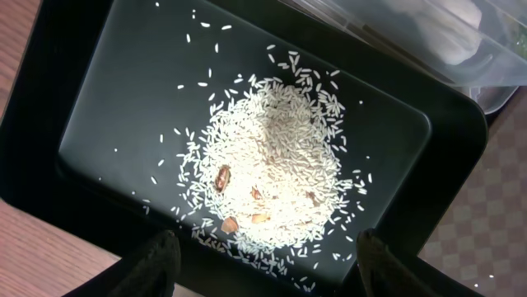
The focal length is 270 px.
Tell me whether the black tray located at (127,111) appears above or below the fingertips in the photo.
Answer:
Above.
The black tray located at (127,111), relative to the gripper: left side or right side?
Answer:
Left.
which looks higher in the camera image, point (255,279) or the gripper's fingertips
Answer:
The gripper's fingertips.
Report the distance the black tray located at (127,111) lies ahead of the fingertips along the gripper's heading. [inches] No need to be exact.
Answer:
5 inches.
